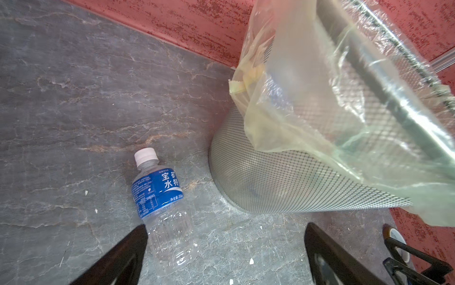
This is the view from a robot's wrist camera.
Input: Forward gap along the gripper's pointing direction between gripper tips and the small Pocari Sweat bottle at x=163, y=211? In centimetres, please. Roughly is fine. Just the number.
Output: 9
Input: How far is the fingertip position from the blue label at x=157, y=190? In centimetres, please. Roughly is fine. Just the number.
Output: 15
Input: sideways offset the small Pocari Sweat bottle at x=163, y=211 vs gripper
In centimetres, please. Roughly is fine. Just the number. Positive means right.
Output: -8
